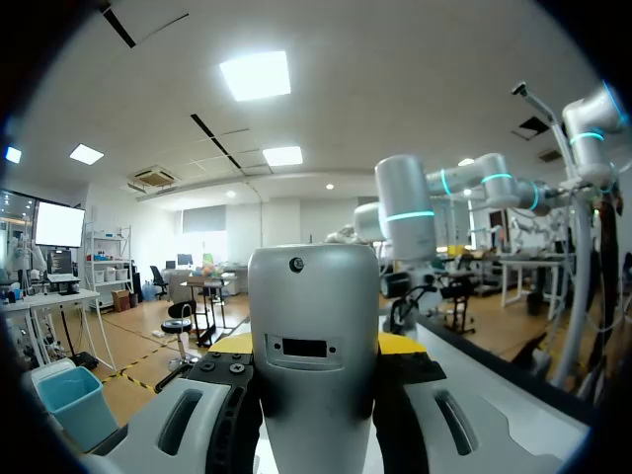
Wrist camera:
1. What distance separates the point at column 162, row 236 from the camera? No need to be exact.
The estimated depth of the point at column 162, row 236 from the camera is 441 cm.
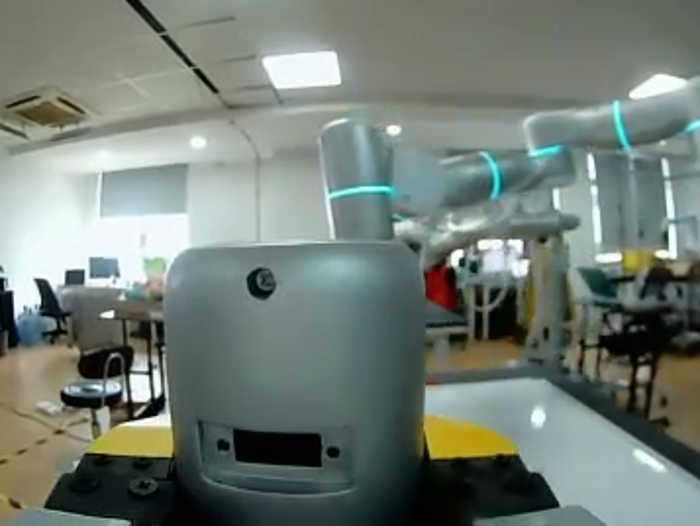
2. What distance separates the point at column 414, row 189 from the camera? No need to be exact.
The estimated depth of the point at column 414, row 189 from the camera is 65 cm.
